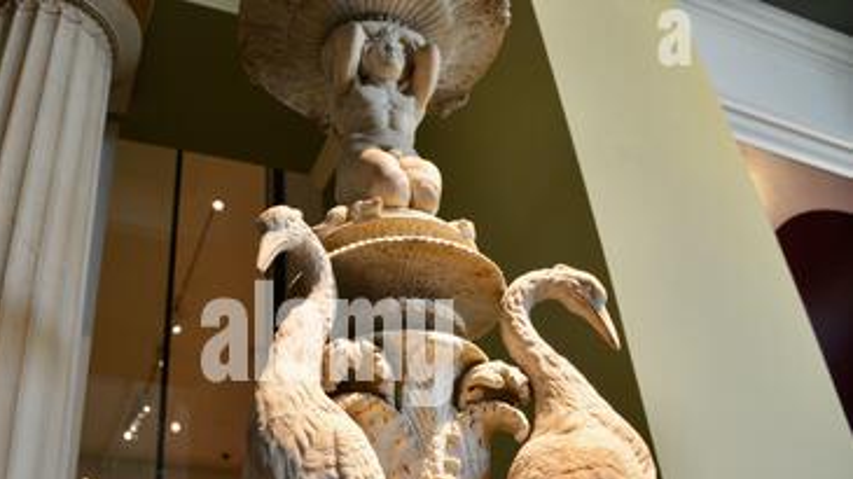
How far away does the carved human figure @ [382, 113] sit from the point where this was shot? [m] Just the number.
2.27
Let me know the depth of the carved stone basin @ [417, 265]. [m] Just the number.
2.03
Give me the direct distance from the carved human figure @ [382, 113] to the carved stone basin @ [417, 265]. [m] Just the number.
0.39
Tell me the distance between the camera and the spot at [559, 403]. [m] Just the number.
1.87
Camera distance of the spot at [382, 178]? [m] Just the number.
2.15
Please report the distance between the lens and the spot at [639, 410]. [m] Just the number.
2.46
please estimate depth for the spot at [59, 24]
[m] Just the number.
2.93
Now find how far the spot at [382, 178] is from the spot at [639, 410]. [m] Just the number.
0.75
